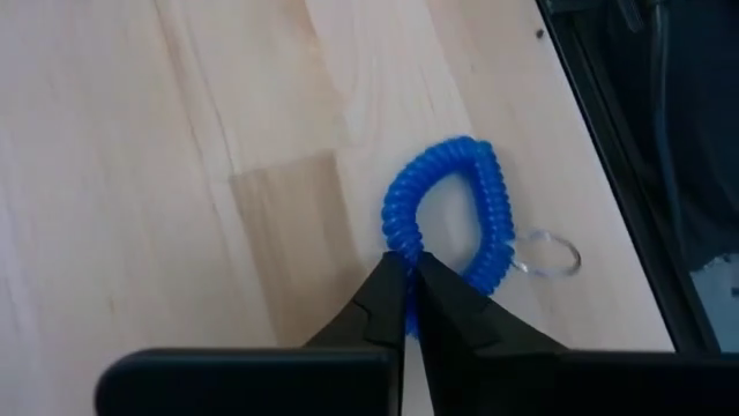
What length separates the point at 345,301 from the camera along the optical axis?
98 millimetres

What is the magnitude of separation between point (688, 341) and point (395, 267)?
11.7cm

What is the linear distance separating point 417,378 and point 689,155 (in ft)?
0.43

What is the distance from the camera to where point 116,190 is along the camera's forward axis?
0.09 meters

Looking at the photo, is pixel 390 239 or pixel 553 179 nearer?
pixel 390 239

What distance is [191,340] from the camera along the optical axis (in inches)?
3.40

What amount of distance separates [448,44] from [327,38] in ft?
0.13

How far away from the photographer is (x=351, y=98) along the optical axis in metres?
0.11

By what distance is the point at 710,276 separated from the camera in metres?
0.14

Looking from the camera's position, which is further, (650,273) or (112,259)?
(650,273)

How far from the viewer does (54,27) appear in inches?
3.44

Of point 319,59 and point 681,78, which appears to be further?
point 681,78

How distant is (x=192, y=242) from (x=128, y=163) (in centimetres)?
2.4

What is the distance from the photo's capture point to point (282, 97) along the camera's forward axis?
0.332 feet

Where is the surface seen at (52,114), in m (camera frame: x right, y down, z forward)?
(-0.073, -0.022, 0.085)

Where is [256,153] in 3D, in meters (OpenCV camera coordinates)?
(-0.030, -0.015, 0.097)

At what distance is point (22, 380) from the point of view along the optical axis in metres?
0.08

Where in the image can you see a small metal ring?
(543, 252)
